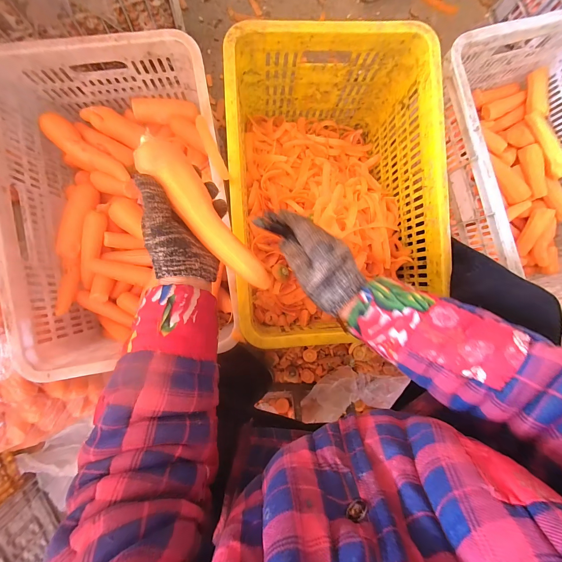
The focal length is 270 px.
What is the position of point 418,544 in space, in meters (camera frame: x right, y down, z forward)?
(0.082, 0.157, 0.160)

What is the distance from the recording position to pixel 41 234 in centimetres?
50.2

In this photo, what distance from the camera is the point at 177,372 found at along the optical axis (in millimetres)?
249

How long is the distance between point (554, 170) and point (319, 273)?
728 mm

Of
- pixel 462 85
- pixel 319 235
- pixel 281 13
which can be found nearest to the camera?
pixel 319 235

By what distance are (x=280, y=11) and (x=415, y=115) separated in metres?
0.535

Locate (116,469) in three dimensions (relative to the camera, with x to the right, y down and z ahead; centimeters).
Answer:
(-13.3, 15.2, 21.7)

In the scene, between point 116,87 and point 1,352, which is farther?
point 116,87

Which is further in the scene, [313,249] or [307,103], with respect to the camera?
[307,103]

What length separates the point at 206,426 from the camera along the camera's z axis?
0.263m

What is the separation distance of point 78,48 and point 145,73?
99 millimetres

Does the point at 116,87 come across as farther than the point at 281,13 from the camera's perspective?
No

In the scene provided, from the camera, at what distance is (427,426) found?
221mm

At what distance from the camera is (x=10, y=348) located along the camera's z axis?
0.418 metres

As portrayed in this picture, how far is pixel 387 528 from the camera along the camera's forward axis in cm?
16.0

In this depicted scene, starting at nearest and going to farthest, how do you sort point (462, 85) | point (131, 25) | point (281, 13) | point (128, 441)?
point (128, 441) → point (462, 85) → point (131, 25) → point (281, 13)

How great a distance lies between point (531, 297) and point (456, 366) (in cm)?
20.7

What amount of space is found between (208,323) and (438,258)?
1.313ft

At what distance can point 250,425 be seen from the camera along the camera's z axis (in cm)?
32.5

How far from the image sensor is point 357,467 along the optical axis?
0.209 metres

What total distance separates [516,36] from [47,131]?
34.68 inches

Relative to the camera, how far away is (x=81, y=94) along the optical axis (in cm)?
51.8

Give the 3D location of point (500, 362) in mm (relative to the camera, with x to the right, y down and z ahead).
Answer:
(185, 69, 227)
